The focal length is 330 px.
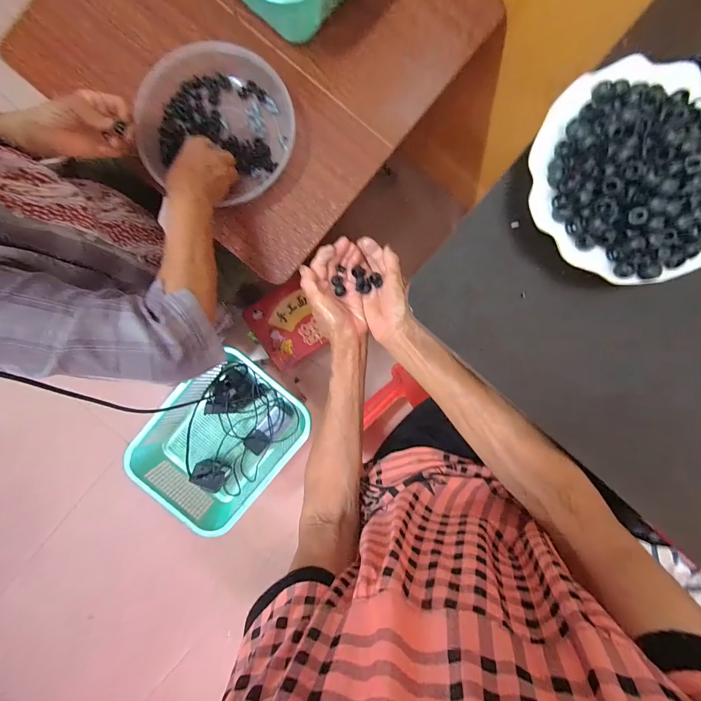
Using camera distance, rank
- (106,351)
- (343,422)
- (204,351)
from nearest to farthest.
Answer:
(106,351) → (204,351) → (343,422)

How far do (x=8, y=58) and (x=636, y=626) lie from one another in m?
0.966

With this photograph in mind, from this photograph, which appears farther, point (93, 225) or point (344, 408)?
point (93, 225)

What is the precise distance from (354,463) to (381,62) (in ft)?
1.978

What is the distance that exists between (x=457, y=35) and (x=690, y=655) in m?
0.757

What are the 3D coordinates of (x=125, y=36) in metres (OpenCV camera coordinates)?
(-0.348, -0.486, 0.504)

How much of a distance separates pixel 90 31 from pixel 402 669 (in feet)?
2.807

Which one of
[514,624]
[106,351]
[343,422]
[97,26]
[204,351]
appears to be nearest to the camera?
[514,624]

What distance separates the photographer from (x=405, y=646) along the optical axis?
0.202 metres

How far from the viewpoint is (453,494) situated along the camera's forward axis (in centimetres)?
37.3

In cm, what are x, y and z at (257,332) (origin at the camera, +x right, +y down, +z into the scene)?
(-26.5, -5.0, 92.4)

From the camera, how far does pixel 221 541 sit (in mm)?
1803

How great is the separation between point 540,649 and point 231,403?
0.766 m

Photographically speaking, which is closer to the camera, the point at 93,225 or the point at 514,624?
the point at 514,624

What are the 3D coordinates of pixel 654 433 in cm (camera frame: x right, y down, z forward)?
(29.5, 8.0, 31.5)

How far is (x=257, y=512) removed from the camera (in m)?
1.884

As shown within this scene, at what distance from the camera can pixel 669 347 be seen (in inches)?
12.29

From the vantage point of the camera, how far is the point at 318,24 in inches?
18.87

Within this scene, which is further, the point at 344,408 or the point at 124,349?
the point at 344,408

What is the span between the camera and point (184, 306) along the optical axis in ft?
1.131

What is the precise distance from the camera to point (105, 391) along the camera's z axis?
678mm

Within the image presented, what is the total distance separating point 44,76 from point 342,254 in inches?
21.72

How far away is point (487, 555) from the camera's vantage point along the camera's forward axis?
0.894 feet
